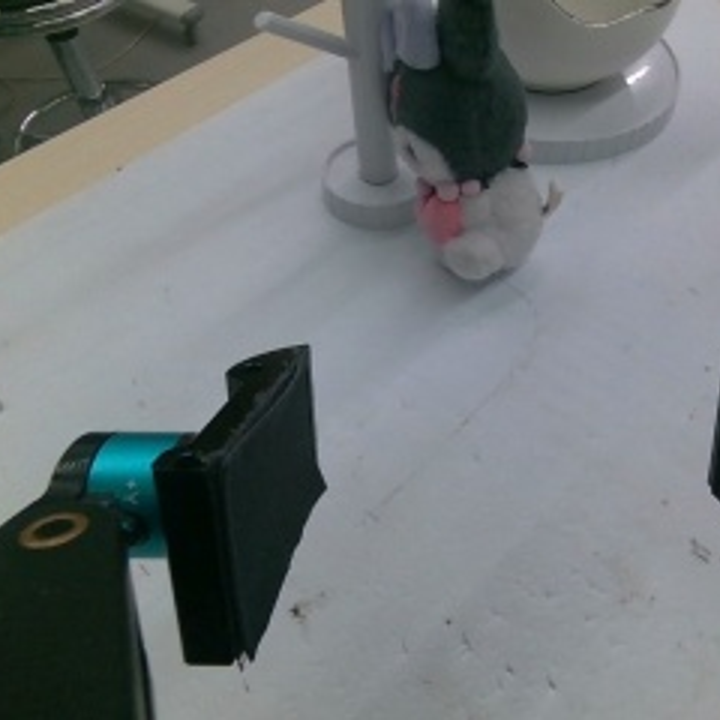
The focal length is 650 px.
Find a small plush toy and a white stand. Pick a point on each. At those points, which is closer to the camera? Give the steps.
Small plush toy: at (454, 103), depth ≈ 24.4 cm
White stand: at (367, 184), depth ≈ 32.9 cm
Comparison: 24.4 < 32.9
Answer: small plush toy
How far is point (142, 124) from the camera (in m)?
0.399
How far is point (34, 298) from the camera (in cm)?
29.7
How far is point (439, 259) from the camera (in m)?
0.315
